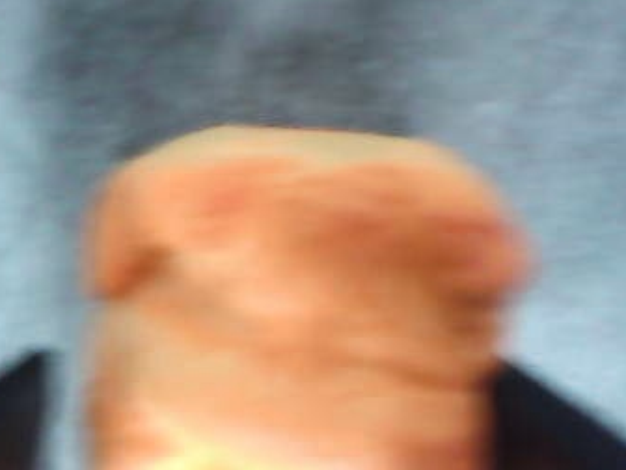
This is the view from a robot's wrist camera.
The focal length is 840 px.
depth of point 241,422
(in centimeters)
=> 10.6 cm.
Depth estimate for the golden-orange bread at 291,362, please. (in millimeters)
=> Roughly 106 mm from the viewpoint.
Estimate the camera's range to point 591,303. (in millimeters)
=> Somewhere near 141 mm.
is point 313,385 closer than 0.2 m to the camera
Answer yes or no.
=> Yes.
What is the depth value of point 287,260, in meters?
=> Roughly 0.106 m.
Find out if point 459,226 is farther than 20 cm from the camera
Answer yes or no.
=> No.
